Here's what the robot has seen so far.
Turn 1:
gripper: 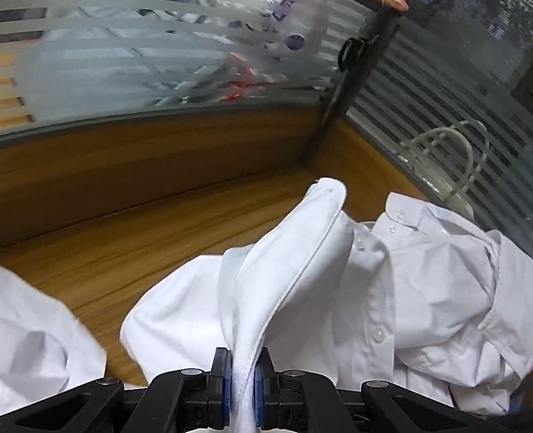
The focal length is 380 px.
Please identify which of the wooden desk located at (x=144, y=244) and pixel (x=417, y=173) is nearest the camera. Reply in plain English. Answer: In the depth comparison of the wooden desk located at (x=144, y=244) and pixel (x=417, y=173), the closer one is the wooden desk located at (x=144, y=244).
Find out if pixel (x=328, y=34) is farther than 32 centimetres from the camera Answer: yes
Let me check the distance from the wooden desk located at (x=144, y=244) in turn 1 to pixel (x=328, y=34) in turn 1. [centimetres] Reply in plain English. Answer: A string stretched from the wooden desk located at (x=144, y=244) in turn 1 to pixel (x=328, y=34) in turn 1 would measure 41.8 centimetres.
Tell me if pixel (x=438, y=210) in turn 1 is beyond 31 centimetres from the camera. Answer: yes
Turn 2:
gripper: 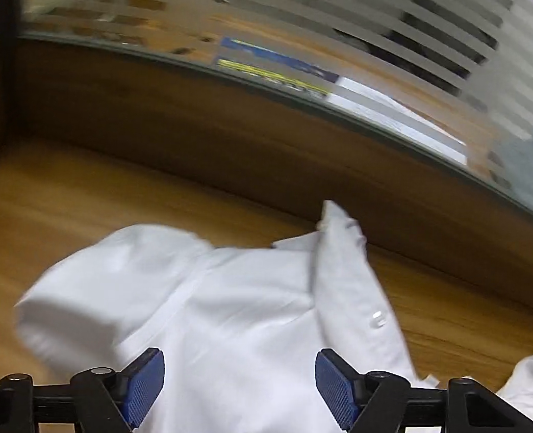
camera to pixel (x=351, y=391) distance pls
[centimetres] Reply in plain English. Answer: In camera coordinates, pixel (x=351, y=391) has a depth of 10.7 centimetres.
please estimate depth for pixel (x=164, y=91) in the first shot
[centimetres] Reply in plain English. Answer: Pixel (x=164, y=91) in the first shot is at a depth of 42.9 centimetres.
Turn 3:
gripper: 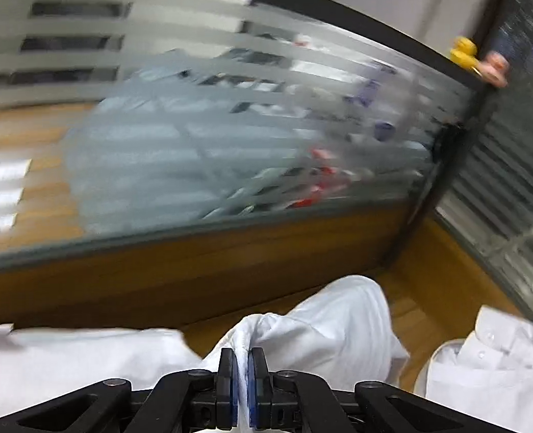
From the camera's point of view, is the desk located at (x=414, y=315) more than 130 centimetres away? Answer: no
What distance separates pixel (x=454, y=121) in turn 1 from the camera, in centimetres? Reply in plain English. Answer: The distance between the lens and pixel (x=454, y=121) in turn 1 is 57.7 centimetres.
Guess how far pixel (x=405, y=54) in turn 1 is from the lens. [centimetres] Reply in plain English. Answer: As far as I can tell, pixel (x=405, y=54) in turn 1 is 59.4 centimetres from the camera.
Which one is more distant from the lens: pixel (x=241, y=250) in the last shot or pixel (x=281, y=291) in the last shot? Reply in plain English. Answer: Seen from the camera, of pixel (x=241, y=250) in the last shot and pixel (x=281, y=291) in the last shot the further one is pixel (x=281, y=291) in the last shot.
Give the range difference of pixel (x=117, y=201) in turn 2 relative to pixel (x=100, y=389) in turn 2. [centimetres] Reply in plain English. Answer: The depth gap between pixel (x=100, y=389) in turn 2 and the farther pixel (x=117, y=201) in turn 2 is 33.3 centimetres.
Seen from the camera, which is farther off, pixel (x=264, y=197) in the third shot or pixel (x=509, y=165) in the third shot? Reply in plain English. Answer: From the camera's viewpoint, the farther of pixel (x=264, y=197) in the third shot and pixel (x=509, y=165) in the third shot is pixel (x=509, y=165) in the third shot.
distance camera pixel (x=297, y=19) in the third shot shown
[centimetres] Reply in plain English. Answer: The distance between the lens and pixel (x=297, y=19) in the third shot shown is 26.8 centimetres.
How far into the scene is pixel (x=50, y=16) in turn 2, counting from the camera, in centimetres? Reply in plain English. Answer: Relative to the camera, pixel (x=50, y=16) in turn 2 sits at a depth of 33.5 centimetres.
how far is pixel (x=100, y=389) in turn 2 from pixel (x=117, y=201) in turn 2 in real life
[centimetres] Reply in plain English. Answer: The segment joining pixel (x=117, y=201) in turn 2 and pixel (x=100, y=389) in turn 2 has a length of 36.4 centimetres.
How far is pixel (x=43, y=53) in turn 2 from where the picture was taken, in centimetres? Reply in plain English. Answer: The z-distance from the camera to pixel (x=43, y=53) in turn 2 is 35.5 centimetres.
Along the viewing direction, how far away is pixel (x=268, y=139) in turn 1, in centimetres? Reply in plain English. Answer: Measured from the camera, pixel (x=268, y=139) in turn 1 is 62.8 centimetres away.
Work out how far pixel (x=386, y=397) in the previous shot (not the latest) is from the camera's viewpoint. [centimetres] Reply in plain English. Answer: Pixel (x=386, y=397) in the previous shot (not the latest) is at a depth of 9.1 centimetres.
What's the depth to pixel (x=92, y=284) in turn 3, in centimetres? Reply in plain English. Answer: The z-distance from the camera to pixel (x=92, y=284) in turn 3 is 31.0 centimetres.
